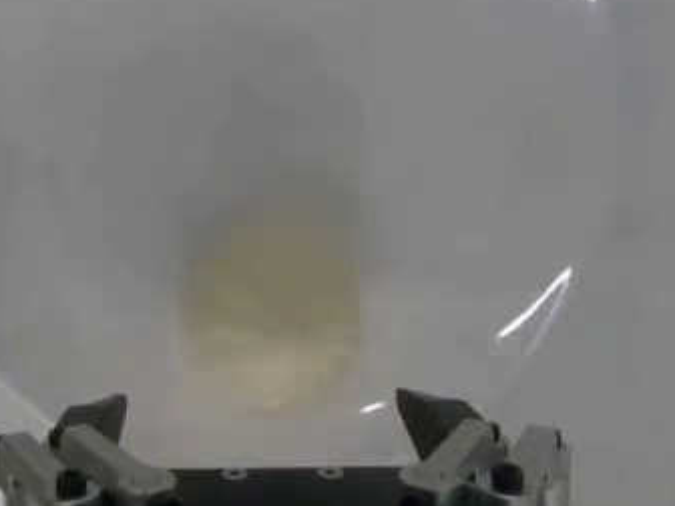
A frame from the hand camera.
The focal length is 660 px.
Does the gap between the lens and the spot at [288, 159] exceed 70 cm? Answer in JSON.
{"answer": false}
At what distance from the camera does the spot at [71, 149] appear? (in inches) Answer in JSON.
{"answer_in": 9.9}
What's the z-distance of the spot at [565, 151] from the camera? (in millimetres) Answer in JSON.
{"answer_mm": 344}
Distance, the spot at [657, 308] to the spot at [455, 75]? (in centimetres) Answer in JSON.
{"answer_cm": 18.8}
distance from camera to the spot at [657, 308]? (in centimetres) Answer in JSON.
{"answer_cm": 40.2}
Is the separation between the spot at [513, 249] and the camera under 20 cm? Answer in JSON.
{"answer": false}
